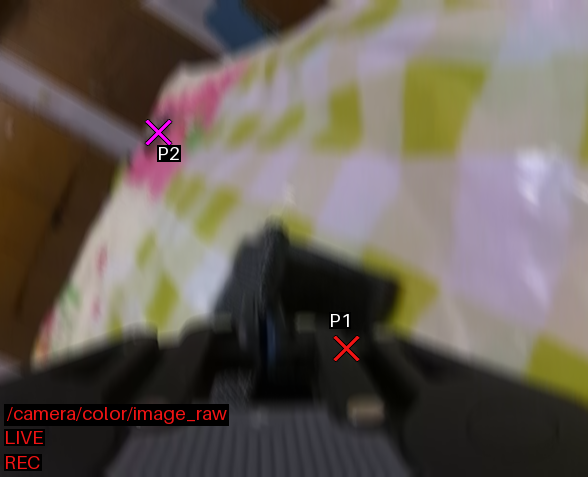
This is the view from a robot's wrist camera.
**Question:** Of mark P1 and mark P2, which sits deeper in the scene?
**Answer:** mark P2

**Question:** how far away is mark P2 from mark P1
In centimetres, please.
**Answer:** 107.4

